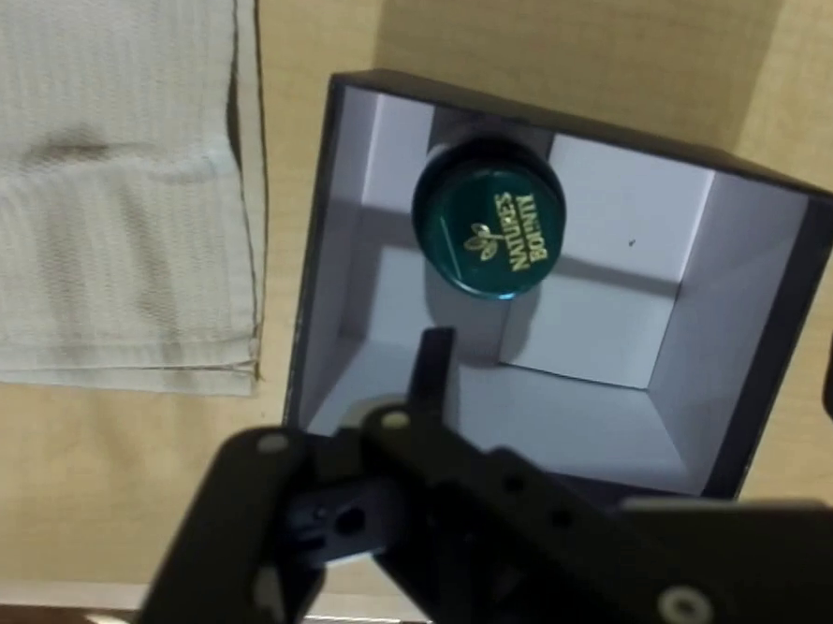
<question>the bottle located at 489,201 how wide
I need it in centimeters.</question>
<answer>4.7 cm</answer>
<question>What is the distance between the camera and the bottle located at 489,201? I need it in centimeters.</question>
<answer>19.1 cm</answer>
